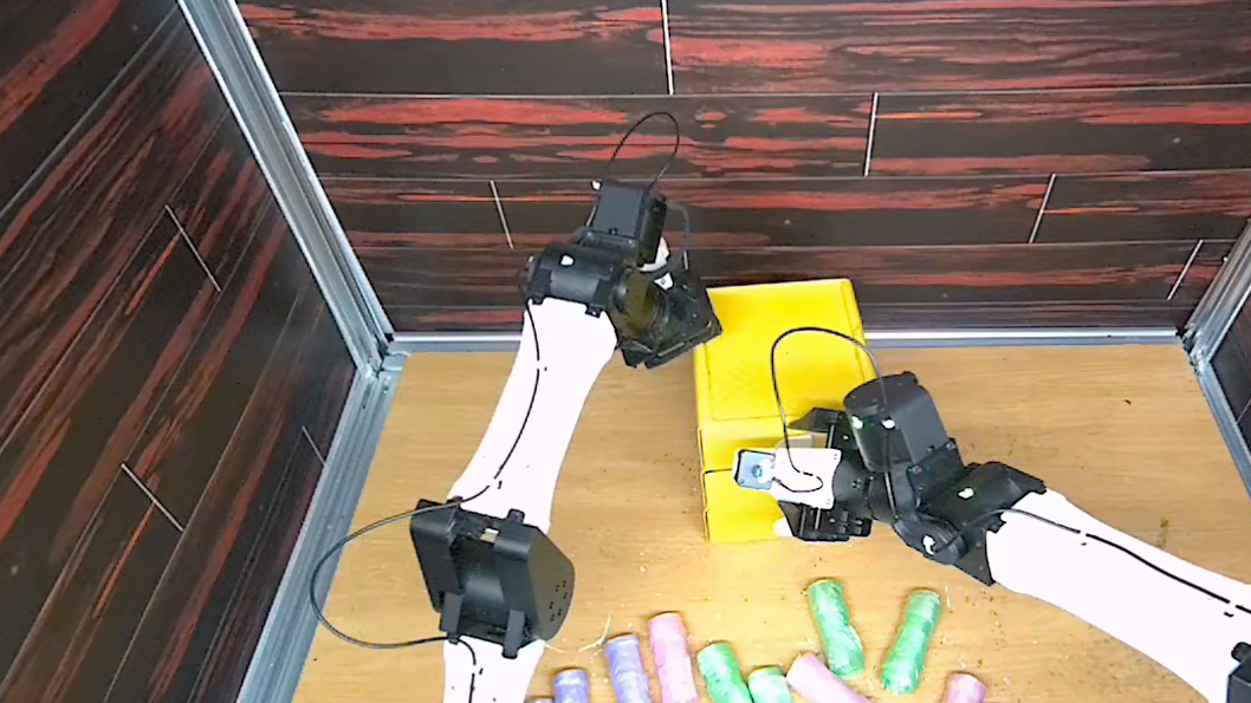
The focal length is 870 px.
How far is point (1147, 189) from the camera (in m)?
1.062
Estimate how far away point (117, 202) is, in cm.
76.7
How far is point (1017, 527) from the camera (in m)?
0.594
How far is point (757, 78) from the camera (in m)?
0.941
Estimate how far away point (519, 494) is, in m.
0.609
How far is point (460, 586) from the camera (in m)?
0.645
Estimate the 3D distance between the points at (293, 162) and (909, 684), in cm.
90.9
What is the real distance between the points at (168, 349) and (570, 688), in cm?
51.7
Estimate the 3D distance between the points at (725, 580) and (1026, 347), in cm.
55.1
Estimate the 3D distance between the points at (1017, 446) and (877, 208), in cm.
35.3
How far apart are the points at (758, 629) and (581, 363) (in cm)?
42.5
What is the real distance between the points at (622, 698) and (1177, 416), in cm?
80.0
